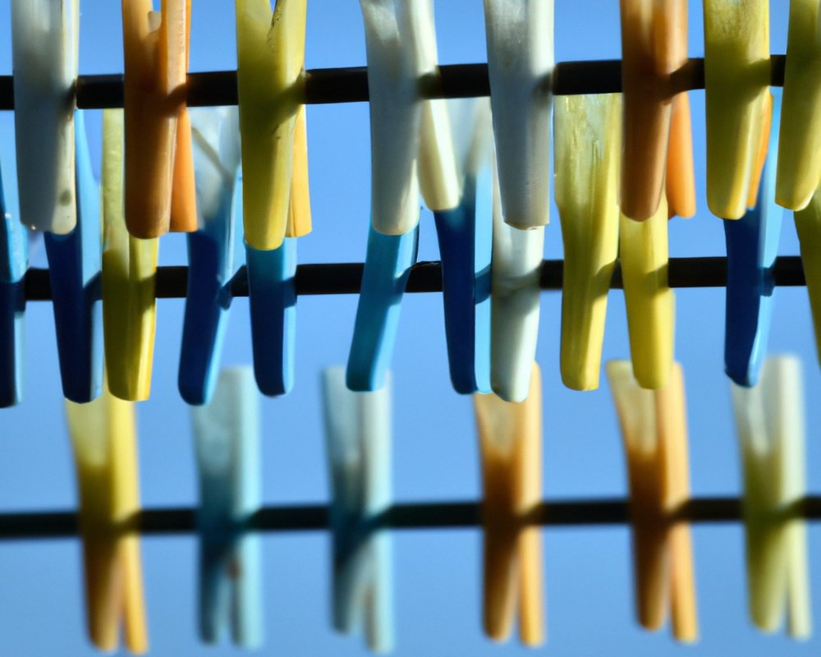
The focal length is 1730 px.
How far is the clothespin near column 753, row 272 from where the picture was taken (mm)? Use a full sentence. The clothespin near column 753, row 272 lies at roughly 408 mm from the camera.
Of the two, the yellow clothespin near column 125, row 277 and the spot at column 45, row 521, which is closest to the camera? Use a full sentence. Checking the yellow clothespin near column 125, row 277 against the spot at column 45, row 521, the one with less depth is the yellow clothespin near column 125, row 277.
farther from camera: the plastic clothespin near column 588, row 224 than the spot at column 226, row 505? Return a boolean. false
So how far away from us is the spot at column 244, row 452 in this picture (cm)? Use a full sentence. Seen from the camera, the spot at column 244, row 452 lies at a depth of 49.4 cm.
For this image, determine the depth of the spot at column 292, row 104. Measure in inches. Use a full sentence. The distance from the camera to the spot at column 292, row 104 is 15.6 in.
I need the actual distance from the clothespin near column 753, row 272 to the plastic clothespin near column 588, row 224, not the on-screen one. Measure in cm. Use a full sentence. The segment joining the clothespin near column 753, row 272 and the plastic clothespin near column 588, row 224 has a length of 4.0 cm.
